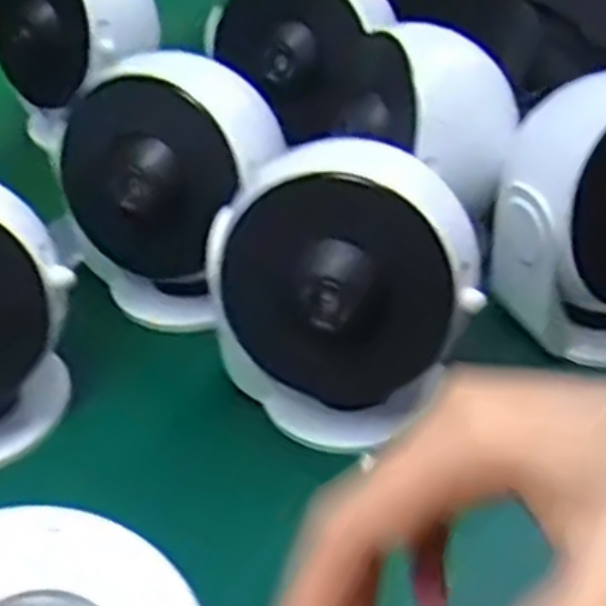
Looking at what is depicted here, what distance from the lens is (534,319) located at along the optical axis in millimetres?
433

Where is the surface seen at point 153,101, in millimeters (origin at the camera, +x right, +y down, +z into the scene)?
(-66, -90, 428)

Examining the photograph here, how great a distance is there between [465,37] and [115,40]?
0.740ft

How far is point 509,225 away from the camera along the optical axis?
41.3 centimetres

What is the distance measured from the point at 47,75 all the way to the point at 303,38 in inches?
7.04

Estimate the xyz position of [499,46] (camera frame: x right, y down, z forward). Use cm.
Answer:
(12.8, -16.8, 60.7)

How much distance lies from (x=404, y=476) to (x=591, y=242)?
232 millimetres

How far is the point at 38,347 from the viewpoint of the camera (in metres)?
0.406

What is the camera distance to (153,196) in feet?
1.447

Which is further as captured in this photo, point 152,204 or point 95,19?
point 95,19

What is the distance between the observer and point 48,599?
0.230 metres

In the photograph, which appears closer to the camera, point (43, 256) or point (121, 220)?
point (43, 256)

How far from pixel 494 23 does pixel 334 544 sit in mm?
470

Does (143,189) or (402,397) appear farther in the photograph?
(143,189)

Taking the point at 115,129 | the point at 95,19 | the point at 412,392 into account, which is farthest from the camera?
the point at 95,19

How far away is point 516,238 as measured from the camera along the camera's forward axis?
411 millimetres

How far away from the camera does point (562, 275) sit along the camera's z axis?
1.337 ft

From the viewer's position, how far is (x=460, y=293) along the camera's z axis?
0.365 meters

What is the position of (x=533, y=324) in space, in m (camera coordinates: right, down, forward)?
(0.109, 0.010, 0.435)

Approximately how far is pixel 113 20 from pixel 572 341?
0.332 meters

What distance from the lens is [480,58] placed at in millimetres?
452

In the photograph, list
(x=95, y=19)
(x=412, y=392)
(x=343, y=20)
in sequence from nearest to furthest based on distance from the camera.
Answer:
(x=412, y=392)
(x=343, y=20)
(x=95, y=19)

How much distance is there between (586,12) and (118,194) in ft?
1.865
